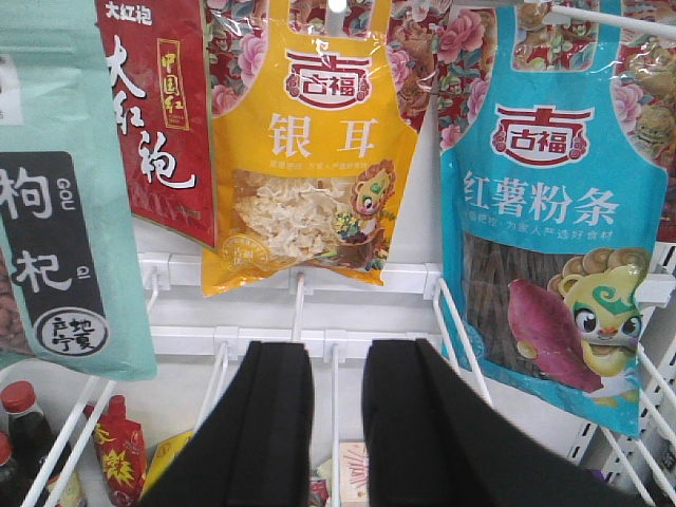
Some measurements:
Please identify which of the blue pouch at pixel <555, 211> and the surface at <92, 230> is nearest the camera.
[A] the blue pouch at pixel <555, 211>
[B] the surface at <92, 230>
B
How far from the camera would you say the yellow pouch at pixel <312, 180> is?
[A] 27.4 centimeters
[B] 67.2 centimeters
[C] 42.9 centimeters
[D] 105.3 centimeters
C
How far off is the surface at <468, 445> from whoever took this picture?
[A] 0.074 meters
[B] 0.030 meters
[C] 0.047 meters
A
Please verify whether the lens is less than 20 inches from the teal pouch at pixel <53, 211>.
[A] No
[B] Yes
B
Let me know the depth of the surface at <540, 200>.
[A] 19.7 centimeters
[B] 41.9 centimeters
B
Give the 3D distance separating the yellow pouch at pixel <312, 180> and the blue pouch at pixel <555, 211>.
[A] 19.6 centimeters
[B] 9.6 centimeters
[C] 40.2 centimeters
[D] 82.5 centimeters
A
